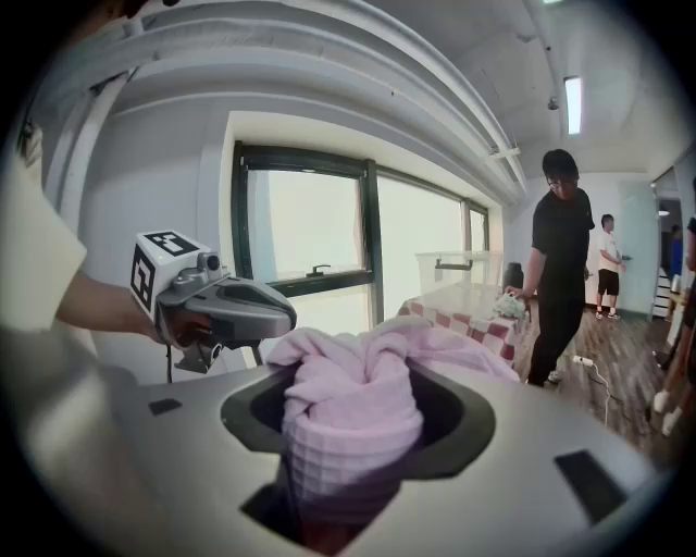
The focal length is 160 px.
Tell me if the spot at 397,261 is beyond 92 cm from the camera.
yes

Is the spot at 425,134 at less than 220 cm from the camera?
yes

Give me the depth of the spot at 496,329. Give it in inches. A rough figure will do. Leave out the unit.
22

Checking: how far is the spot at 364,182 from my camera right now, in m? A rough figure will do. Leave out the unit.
1.11

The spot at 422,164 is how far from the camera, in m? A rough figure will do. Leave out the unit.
1.14

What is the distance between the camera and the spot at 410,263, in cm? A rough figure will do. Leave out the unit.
151

